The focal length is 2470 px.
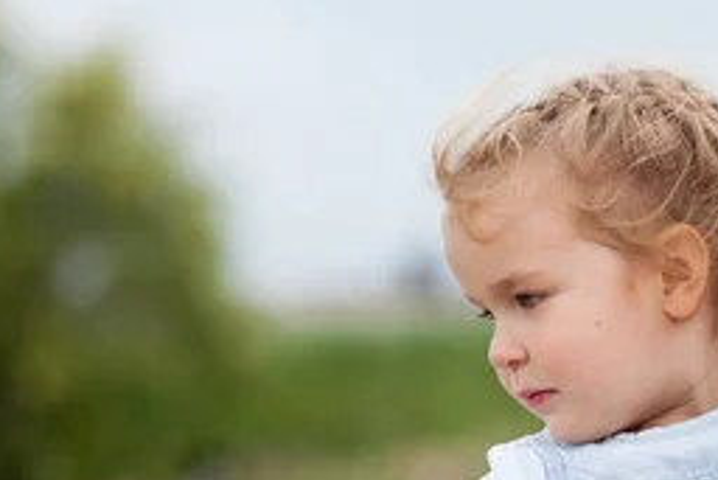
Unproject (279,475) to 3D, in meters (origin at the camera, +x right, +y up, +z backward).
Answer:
(-0.50, -1.49, -15.66)

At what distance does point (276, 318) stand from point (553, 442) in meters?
19.9

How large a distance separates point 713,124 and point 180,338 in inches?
694

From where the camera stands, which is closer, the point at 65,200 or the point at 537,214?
the point at 537,214

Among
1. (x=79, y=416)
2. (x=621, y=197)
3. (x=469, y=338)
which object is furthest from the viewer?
(x=469, y=338)

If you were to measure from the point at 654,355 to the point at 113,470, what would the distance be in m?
17.4

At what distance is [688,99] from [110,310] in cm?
1738

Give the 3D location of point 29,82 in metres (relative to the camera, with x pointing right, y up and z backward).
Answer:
(-2.52, 1.20, -19.18)

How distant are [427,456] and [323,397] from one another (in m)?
9.98

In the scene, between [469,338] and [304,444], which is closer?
[304,444]

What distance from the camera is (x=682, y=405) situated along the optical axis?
2157mm

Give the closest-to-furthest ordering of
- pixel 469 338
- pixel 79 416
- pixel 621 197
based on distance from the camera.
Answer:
pixel 621 197 < pixel 79 416 < pixel 469 338

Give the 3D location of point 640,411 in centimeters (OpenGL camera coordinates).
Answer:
(24, -15, -213)

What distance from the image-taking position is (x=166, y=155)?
759 inches

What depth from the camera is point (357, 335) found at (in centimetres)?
2613

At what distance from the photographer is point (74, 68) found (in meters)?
19.2

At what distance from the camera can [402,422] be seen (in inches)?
832

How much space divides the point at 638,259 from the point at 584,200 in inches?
2.8

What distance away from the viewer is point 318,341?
24595 mm

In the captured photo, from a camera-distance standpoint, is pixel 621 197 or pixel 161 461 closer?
pixel 621 197

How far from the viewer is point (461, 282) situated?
2145 mm

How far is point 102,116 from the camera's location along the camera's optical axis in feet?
62.6

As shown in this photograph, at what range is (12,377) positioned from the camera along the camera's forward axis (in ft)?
61.3
